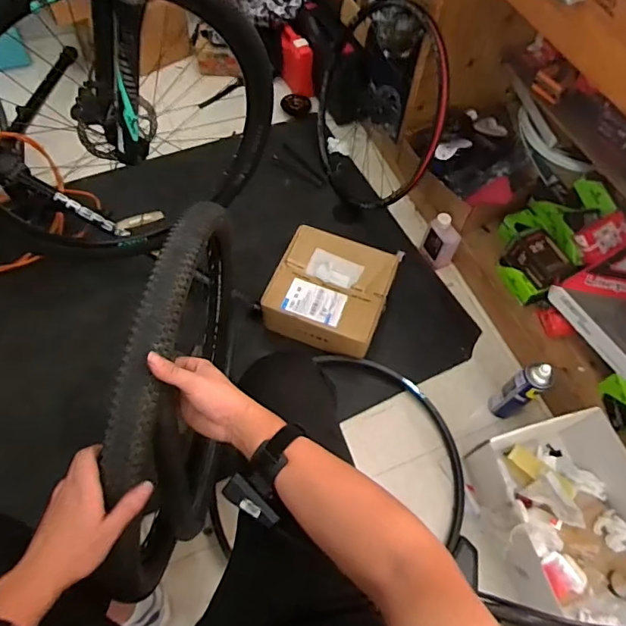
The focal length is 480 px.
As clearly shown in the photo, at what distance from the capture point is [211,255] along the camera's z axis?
95.3 cm

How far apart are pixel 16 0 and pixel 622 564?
1.470m

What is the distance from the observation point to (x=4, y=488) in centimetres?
112.9

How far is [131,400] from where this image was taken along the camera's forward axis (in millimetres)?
525

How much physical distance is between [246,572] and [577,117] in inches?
47.45

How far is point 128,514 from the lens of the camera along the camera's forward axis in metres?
0.502

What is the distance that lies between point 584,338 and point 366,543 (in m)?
0.885

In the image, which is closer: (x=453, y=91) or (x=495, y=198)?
(x=495, y=198)

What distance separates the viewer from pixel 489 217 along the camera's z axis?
1333mm

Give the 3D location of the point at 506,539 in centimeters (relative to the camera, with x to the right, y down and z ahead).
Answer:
(37.3, 43.8, 91.9)

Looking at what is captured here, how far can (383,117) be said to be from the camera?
4.492 ft

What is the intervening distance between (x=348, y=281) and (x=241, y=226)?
1.362 feet

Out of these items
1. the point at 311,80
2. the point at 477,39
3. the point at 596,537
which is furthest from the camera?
the point at 311,80

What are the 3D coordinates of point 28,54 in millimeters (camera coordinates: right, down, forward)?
(-989, -900, 1656)

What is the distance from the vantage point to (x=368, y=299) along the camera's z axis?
1181 millimetres

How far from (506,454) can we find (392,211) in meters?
0.757

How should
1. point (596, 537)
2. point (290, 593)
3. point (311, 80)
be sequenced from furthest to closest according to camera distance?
point (311, 80), point (596, 537), point (290, 593)

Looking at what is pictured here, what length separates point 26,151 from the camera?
1413 millimetres

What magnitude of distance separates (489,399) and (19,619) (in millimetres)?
1041

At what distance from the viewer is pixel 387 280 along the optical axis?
1.206 m

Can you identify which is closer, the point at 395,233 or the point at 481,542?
the point at 481,542

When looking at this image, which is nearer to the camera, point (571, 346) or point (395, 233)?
point (571, 346)

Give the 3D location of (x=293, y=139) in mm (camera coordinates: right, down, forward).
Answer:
(-66, -597, 1636)
